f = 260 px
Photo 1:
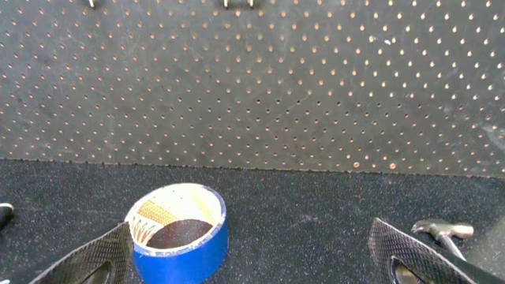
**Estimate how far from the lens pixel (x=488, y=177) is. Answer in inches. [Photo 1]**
Somewhere near 14.9 inches.

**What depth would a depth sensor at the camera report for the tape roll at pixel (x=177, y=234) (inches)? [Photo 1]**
It's roughly 10.8 inches from the lens.

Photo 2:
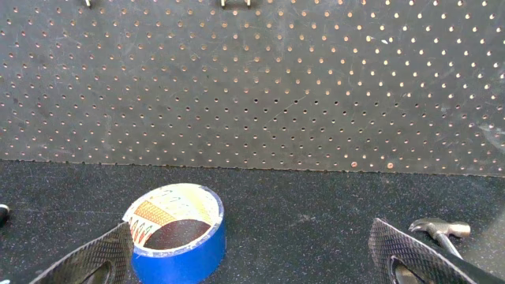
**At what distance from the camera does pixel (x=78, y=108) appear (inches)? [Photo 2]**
The camera is 14.2 inches from pixel (x=78, y=108).

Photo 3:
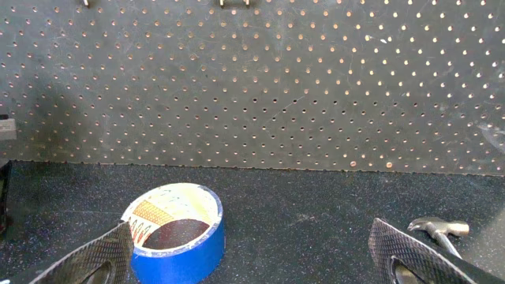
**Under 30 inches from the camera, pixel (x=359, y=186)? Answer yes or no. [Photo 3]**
Yes

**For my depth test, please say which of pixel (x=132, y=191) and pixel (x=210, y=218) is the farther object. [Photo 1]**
Pixel (x=132, y=191), it's more distant.

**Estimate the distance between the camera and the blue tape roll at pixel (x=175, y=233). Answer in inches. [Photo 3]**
About 10.7 inches.

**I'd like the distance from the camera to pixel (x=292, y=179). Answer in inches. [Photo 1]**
Roughly 14.3 inches.

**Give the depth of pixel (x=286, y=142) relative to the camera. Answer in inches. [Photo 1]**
I'd estimate 14.7 inches.

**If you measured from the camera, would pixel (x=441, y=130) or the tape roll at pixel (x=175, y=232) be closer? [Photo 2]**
It's the tape roll at pixel (x=175, y=232).

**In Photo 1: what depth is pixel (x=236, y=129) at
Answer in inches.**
Around 14.4 inches.

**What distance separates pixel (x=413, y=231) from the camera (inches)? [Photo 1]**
About 11.2 inches from the camera.

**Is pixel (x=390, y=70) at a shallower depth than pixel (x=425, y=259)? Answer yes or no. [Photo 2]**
No

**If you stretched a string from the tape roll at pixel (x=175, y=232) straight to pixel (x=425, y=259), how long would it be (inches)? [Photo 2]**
9.9 inches

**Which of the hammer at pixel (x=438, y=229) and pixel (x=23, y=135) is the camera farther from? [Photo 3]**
Looks like pixel (x=23, y=135).

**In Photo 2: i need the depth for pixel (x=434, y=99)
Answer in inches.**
13.0 inches or so.

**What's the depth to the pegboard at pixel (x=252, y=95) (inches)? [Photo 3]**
Approximately 13.4 inches.

